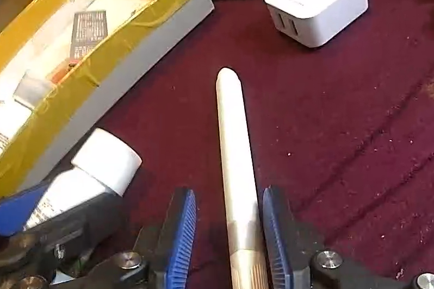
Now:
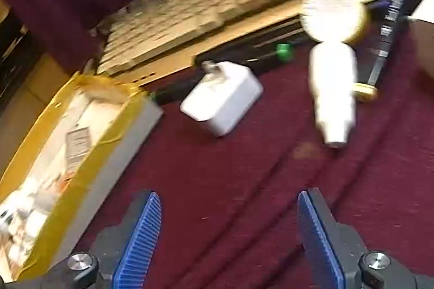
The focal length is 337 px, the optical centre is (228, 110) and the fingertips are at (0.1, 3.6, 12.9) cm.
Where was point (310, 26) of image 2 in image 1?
out of view
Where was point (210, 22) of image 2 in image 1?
out of view
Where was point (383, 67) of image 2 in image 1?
out of view
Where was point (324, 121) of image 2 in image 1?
out of view
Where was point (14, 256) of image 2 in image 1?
out of view
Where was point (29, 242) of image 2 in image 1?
out of view
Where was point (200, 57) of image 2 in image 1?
out of view
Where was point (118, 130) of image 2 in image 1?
[157, 14]
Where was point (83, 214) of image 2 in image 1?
[85, 114]
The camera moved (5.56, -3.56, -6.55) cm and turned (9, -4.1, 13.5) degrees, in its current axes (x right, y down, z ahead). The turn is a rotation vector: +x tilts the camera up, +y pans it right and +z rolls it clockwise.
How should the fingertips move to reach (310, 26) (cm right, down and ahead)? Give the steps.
Match in image 1: out of view, so can't triangulate
Depth: about 20.5 cm
Right of the camera: about 5.2 cm
Down from the camera: about -5.3 cm
Offset = (right, down, depth) - fingertips = (5.2, -5.3, 20.5) - (0.1, 3.6, 12.9) = (5.1, -8.9, 7.6) cm
Between the fingers? no
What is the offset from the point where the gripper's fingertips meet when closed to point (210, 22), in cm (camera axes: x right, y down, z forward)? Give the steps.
Match in image 1: out of view, so can't triangulate
Depth: about 31.9 cm
Right of the camera: about -1.8 cm
Down from the camera: about -8.6 cm
Offset = (right, down, depth) - fingertips = (-1.8, -8.6, 31.9) - (0.1, 3.6, 12.9) = (-1.9, -12.2, 19.0) cm
Between the fingers? no
